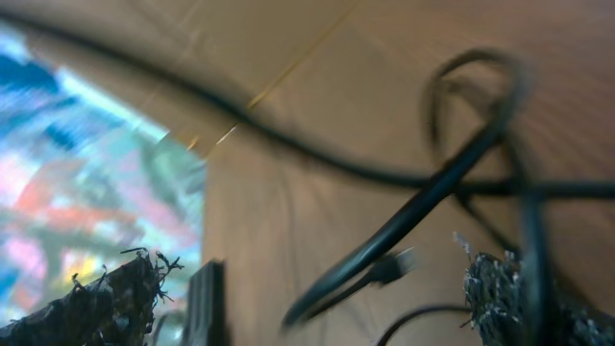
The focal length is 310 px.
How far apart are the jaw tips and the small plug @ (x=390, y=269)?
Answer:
21.8 cm
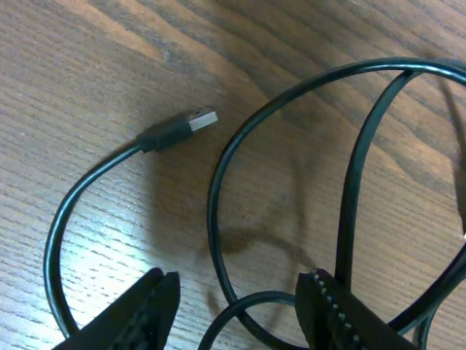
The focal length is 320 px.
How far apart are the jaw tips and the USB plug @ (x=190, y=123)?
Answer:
7.8 cm
